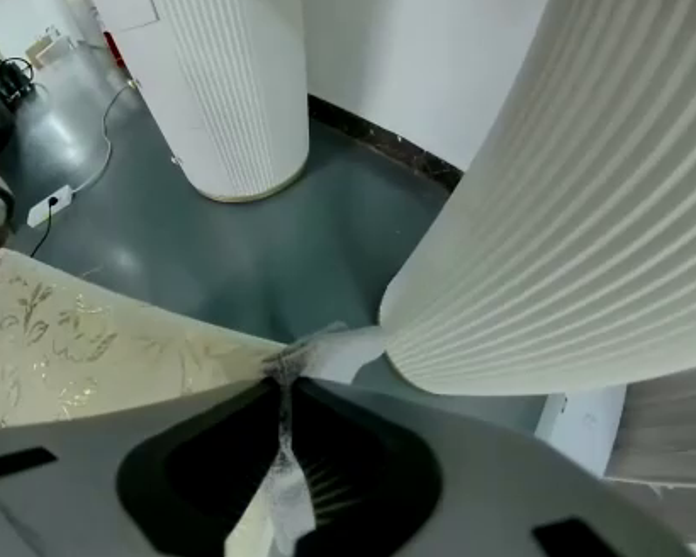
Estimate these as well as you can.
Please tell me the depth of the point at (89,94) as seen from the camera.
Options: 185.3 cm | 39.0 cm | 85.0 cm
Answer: 85.0 cm
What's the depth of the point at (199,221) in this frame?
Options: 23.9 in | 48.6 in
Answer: 23.9 in
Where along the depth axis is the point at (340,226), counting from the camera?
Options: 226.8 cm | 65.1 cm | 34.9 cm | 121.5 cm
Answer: 65.1 cm
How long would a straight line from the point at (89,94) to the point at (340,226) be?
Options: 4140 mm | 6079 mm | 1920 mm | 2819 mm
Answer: 1920 mm
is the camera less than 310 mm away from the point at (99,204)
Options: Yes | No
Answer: No
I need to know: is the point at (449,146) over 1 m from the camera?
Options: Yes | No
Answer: No
